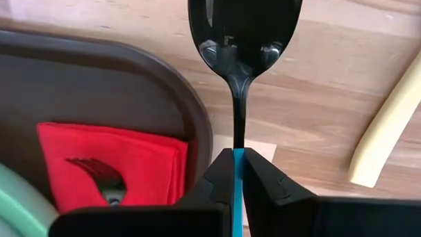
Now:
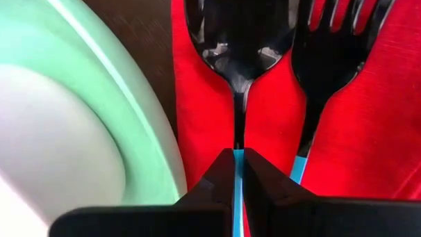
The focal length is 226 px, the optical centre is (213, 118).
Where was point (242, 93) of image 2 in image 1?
moved
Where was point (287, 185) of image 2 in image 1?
on the gripper
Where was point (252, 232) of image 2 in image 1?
on the gripper
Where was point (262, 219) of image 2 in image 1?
on the gripper
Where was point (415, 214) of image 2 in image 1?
on the gripper
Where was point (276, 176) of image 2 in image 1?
on the gripper
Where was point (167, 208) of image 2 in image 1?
on the gripper
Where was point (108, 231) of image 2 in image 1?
on the gripper
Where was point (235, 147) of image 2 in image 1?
on the gripper
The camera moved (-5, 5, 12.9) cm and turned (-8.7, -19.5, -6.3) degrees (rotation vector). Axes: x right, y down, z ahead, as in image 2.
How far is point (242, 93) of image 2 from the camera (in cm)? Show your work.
Same point in image 1: it moved, so can't triangulate
Depth: about 9.3 cm
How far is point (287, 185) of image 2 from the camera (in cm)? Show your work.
Same point in image 1: it moves with the camera, so can't triangulate
Depth: about 6.6 cm
